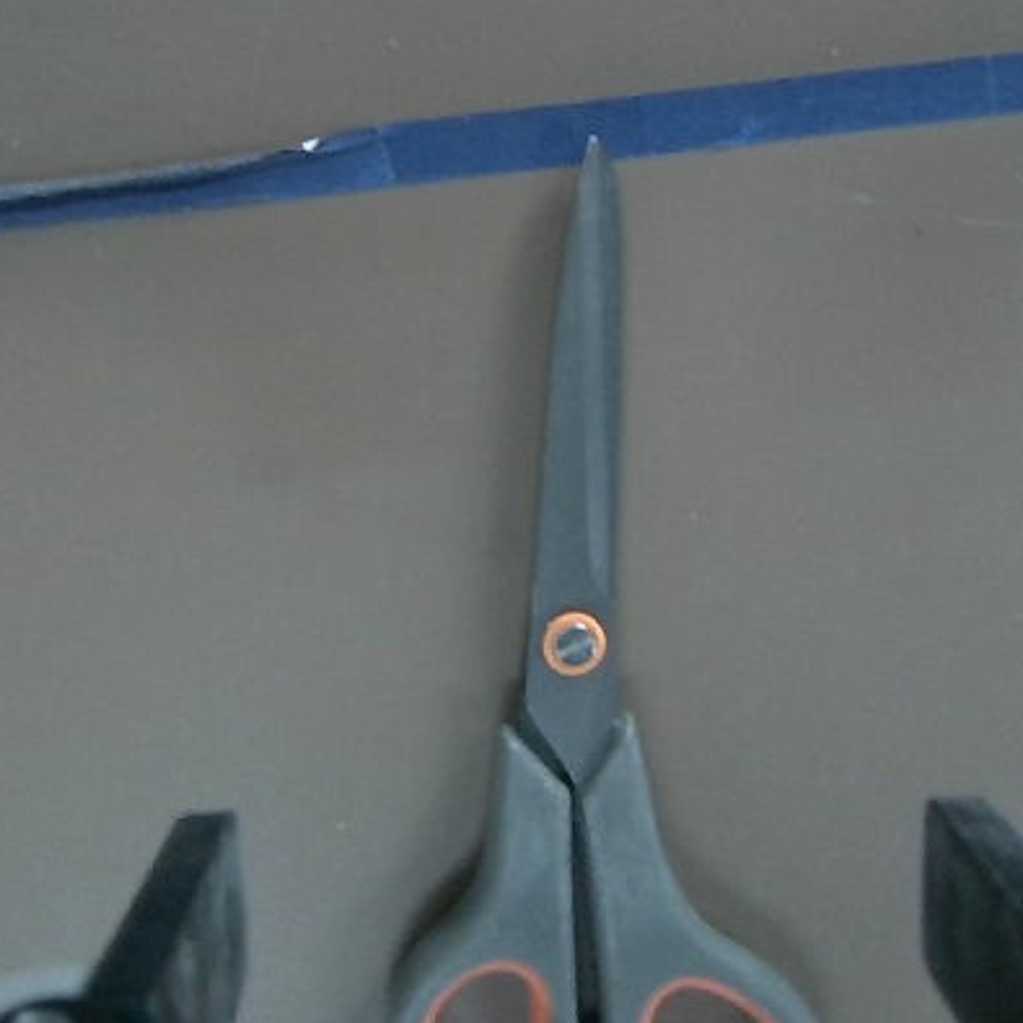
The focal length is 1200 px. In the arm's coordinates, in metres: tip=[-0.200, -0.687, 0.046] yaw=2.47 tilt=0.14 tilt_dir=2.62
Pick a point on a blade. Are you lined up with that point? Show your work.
Blade: pixel (571, 710)
Going straight down, the gripper lands at: (522, 728)
Error right in the picture ≈ 0.008 m
Error up in the picture ≈ 0.003 m
Picture right, in the arm's axes = (cos(yaw), sin(yaw)) = (cos(2.47), sin(2.47)) = (-0.783, 0.622)
Picture up, in the arm's axes = (-sin(yaw), cos(yaw)) = (-0.622, -0.783)
Move = error right × picture right + error up × picture up = 0.008 × (-0.783, 0.622) + 0.003 × (-0.622, -0.783) = (-0.008, 0.003) m
Goal = tip + move = (-0.200, -0.687) + (-0.008, 0.003) = (-0.208, -0.684) m
Length of the move = √((-0.008)² + 0.003²) = 0.009 m
Lined up (within 0.02 m)? 0.009 < 0.02, so yes
